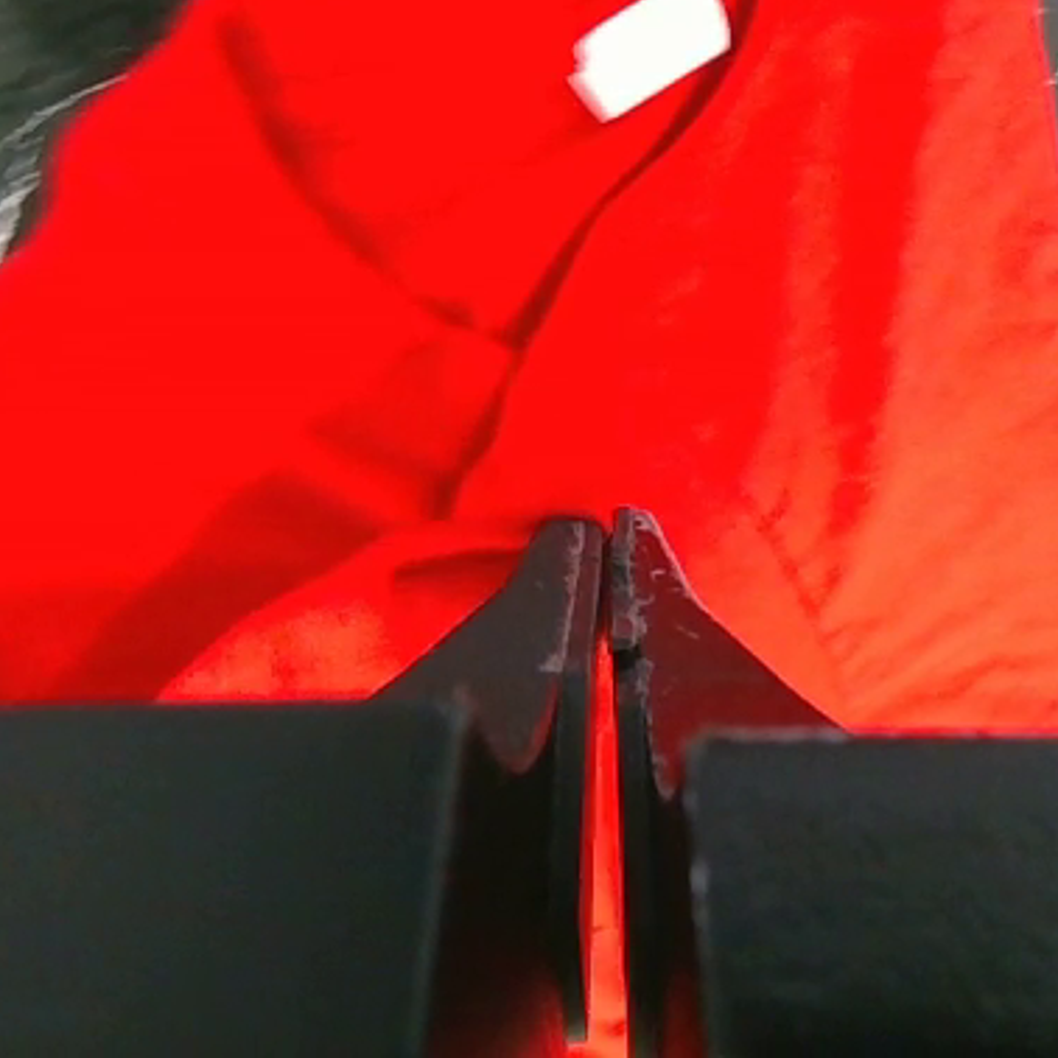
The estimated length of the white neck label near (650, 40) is 32 millimetres.
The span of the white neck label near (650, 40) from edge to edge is 15 millimetres.
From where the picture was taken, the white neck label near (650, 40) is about 195 millimetres away.
